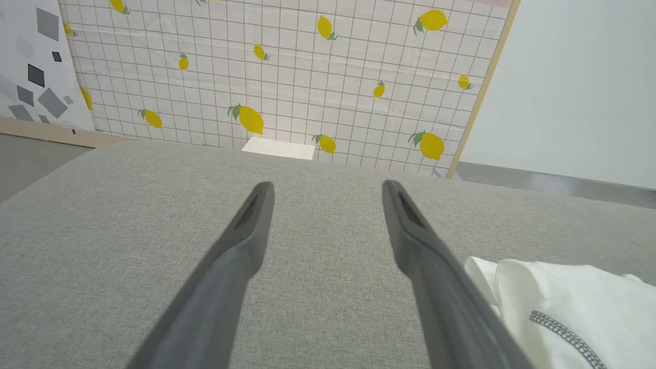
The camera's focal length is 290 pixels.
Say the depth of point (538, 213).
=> 38.4 cm.
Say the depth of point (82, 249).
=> 24.3 cm.
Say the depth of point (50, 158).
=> 93.9 cm.
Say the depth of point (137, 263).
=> 23.7 cm.
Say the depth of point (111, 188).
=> 32.4 cm.
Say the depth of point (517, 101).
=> 99.8 cm.
